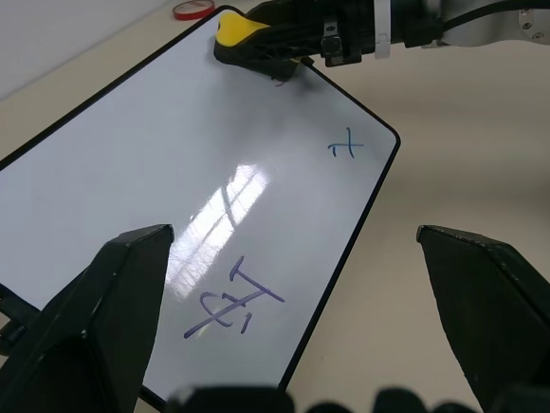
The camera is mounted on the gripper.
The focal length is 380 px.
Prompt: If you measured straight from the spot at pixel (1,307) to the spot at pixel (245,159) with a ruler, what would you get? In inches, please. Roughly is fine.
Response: Approximately 7 inches

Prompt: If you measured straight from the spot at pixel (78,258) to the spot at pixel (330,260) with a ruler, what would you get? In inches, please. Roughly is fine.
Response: Approximately 6 inches

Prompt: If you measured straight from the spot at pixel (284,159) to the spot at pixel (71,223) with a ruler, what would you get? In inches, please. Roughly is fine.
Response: Approximately 6 inches

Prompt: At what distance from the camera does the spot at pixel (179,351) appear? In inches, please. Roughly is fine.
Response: Approximately 8 inches

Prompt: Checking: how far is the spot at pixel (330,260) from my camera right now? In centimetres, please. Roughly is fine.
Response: Approximately 27 centimetres

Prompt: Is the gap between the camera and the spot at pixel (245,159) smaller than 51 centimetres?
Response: Yes

